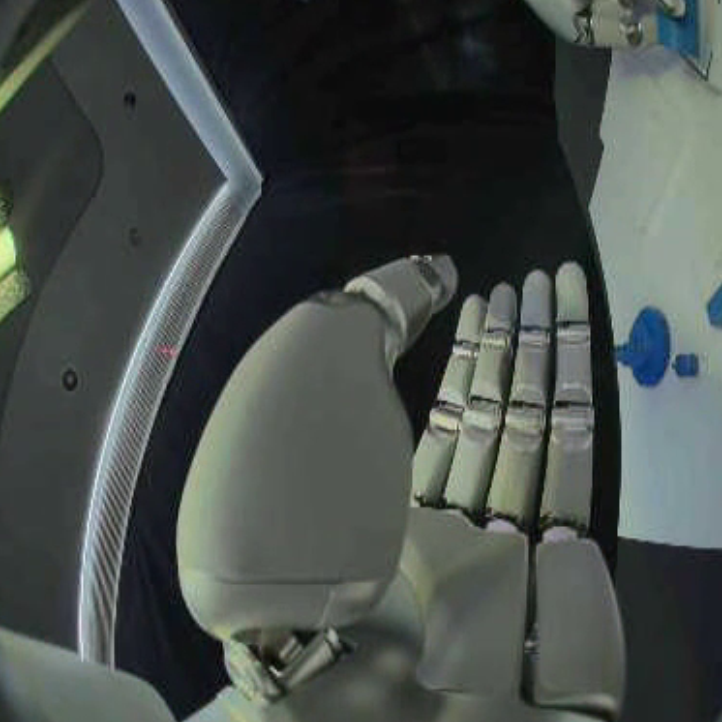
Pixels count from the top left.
### How far is the surface at (173, 366) located from the surface at (206, 200) in cm?
81cm

### How far is the surface at (221, 223) located from the surface at (233, 146) in cm?
46cm

### How far is the surface at (227, 159) located from the surface at (169, 268) in cm?
66cm

### Is the surface at (173, 366) farther from the camera than the surface at (362, 155), or is it the other way around?
the surface at (173, 366)

### How far is the surface at (221, 223) from me, looking through this camera in cm?
138cm

